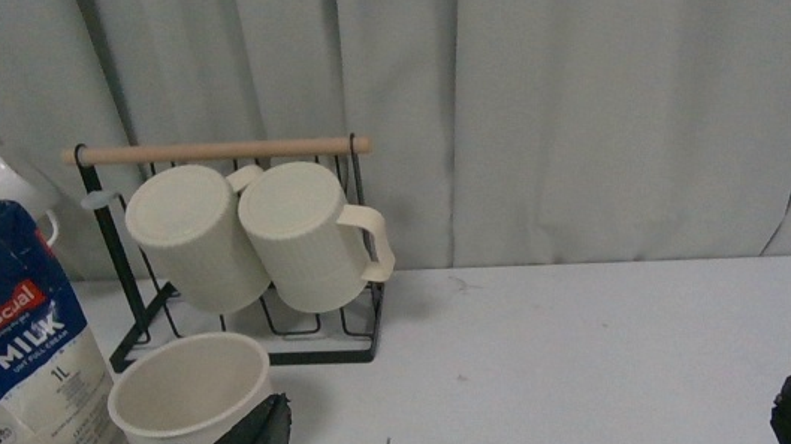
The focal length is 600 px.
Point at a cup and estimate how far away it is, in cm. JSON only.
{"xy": [190, 393], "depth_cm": 41.5}
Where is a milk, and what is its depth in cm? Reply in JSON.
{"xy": [39, 378], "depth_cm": 33.6}
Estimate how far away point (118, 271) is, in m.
0.510
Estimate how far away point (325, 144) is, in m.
0.475
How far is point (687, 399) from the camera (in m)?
0.462
